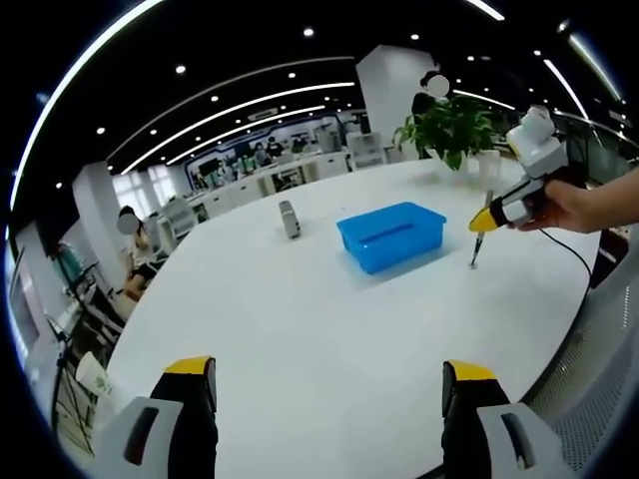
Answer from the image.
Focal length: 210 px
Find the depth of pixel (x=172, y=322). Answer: Approx. 31.8 cm.
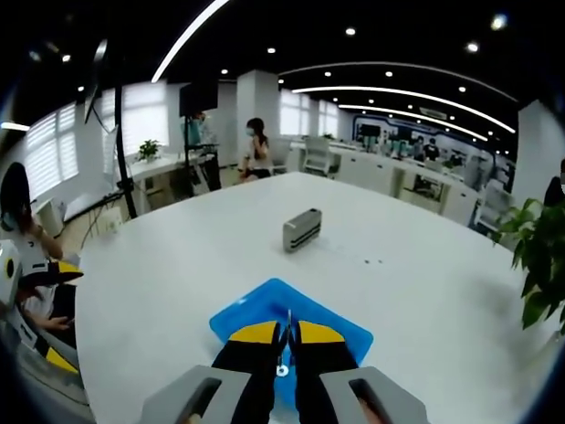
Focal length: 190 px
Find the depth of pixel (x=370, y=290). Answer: Approx. 31.0 cm.
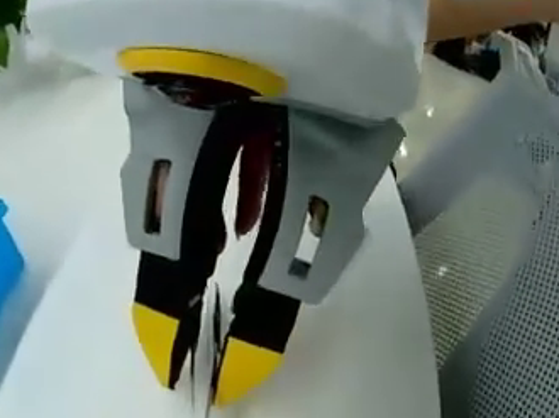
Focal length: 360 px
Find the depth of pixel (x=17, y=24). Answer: Approx. 41.1 cm.
